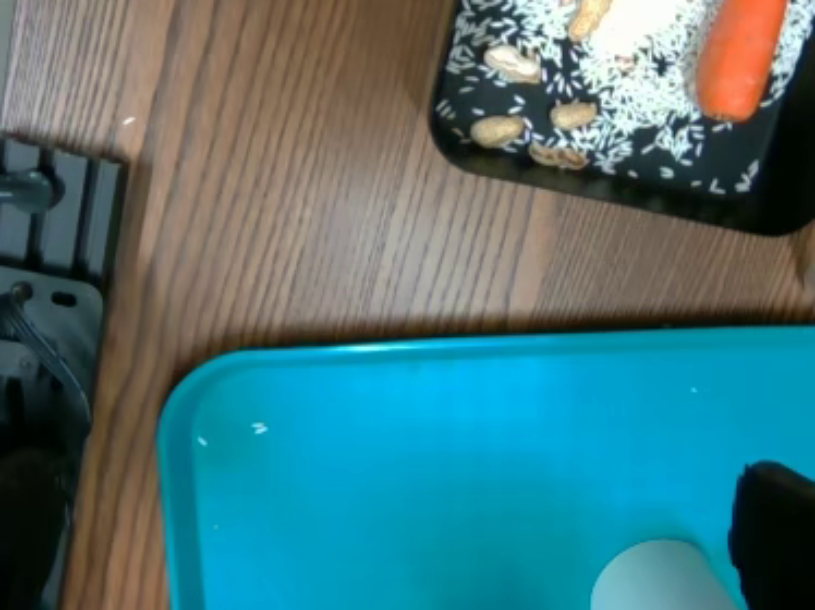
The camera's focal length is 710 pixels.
[request] Operator question: is the orange carrot on the right of the gripper?
[reply] Yes.
[request] Along the tool's pointing axis, how far past the tip is the teal tray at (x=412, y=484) in cm?
[reply] Around 20.9 centimeters.
[request] How far ahead along the tool axis is the orange carrot from the TCP in cm?
[reply] Around 24.4 centimeters.
[request] What lateral correction lines the TCP up with the teal tray in cm?
[reply] 0.7 centimeters to the right.
[request] How far do you have to raise or lower the gripper, in its own frame, to point straight at the orange carrot in cm?
[reply] 0.9 centimeters up.
